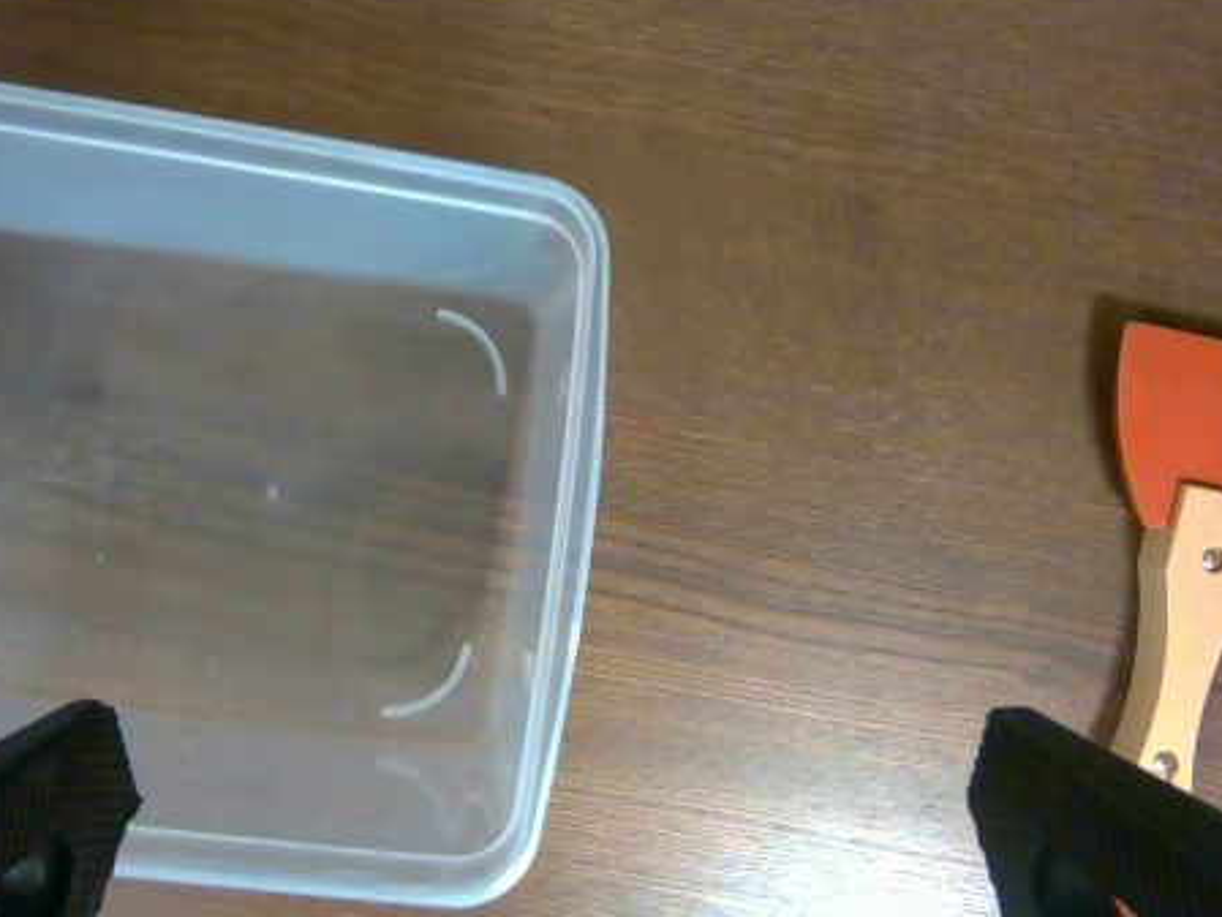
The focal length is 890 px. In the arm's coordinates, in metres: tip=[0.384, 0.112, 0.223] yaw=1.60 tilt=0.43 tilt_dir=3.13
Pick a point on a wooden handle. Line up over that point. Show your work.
Wooden handle: pixel (1198, 564)
Going straight down, the gripper lands at: (532, 518)
Error right in the picture ≈ 0.239 m
Error up in the picture ≈ -0.013 m
Picture right, in the arm's axes = (cos(yaw), sin(yaw)) = (cos(1.60), sin(1.60)) = (-0.029, 1.000)
Picture up, in the arm's axes = (-sin(yaw), cos(yaw)) = (-1.000, -0.029)
Move = error right · picture right + error up · picture up = 0.239 · (-0.029, 1.000) + (-0.013) · (-1.000, -0.029) = (0.006, 0.239) m
Target = tip + move = (0.384, 0.112) + (0.006, 0.239) = (0.390, 0.351) m
Distance to move = √(0.006² + 0.239²) = 0.239 m
Already lined up (within 0.02 m)? 0.239 ≥ 0.02, so no
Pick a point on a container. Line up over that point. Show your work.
Container: pixel (142, 371)
Going straight down, the gripper lands at: (532, 518)
Error right in the picture ≈ -0.145 m
Error up in the picture ≈ 0.054 m
Picture right, in the arm's axes = (cos(yaw), sin(yaw)) = (cos(1.60), sin(1.60)) = (-0.029, 1.000)
Picture up, in the arm's axes = (-sin(yaw), cos(yaw)) = (-1.000, -0.029)
Move = error right · picture right + error up · picture up = -0.145 · (-0.029, 1.000) + 0.054 · (-1.000, -0.029) = (-0.050, -0.147) m
Target = tip + move = (0.384, 0.112) + (-0.050, -0.147) = (0.334, -0.035) m
Distance to move = √((-0.050)² + (-0.147)²) = 0.155 m
Already lined up (within 0.02 m)? 0.155 ≥ 0.02, so no
